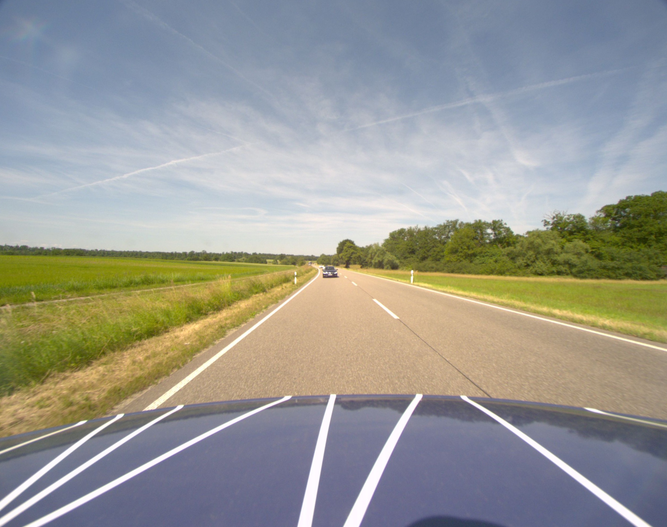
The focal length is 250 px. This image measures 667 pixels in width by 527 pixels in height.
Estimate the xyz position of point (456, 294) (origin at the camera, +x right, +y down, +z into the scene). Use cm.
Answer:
(650, 164, 1341)

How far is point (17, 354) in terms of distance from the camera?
385cm

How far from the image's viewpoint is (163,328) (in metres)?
6.69

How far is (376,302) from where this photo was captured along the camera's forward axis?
1094cm

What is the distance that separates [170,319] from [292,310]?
3.94 metres

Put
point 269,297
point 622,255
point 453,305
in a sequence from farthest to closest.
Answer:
point 622,255 > point 269,297 > point 453,305

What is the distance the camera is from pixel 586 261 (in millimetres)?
61680

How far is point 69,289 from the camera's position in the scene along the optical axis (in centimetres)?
1213

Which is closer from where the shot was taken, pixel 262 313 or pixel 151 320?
pixel 151 320

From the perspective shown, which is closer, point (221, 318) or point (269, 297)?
point (221, 318)

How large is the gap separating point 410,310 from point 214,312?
7176 mm

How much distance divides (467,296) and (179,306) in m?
12.5

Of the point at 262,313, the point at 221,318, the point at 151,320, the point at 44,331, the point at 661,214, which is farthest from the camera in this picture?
the point at 661,214

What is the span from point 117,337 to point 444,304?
10.4 meters

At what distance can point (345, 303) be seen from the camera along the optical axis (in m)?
10.9

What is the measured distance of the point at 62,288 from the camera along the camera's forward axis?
11912 millimetres

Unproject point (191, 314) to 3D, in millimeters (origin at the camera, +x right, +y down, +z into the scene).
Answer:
(-4611, 1645, 8274)

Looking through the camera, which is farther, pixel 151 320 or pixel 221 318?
pixel 221 318

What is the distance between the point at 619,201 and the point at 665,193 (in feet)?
27.2

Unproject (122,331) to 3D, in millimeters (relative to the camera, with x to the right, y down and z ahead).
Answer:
(-4756, 1543, 5709)

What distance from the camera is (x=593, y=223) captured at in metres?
74.3

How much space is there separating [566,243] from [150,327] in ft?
321

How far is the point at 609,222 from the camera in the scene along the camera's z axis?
7068 cm
